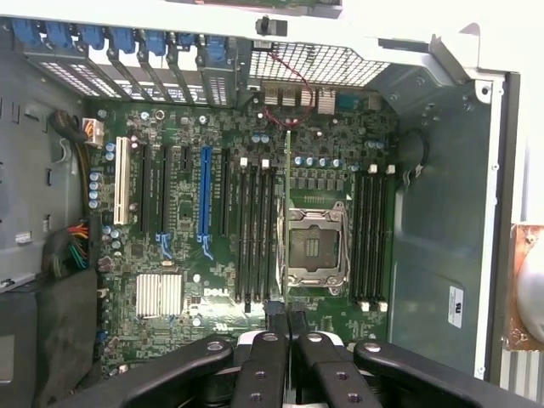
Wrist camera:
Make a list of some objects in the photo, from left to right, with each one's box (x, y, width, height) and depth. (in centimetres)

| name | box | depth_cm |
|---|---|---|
| metal computer case | [3, 0, 515, 377] | 27.4 |
| green computer motherboard | [88, 96, 309, 277] | 35.0 |
| silver heatsink | [136, 274, 48, 43] | 34.2 |
| metal CPU socket | [287, 201, 61, 86] | 36.1 |
| copper plate | [505, 224, 39, 127] | 40.6 |

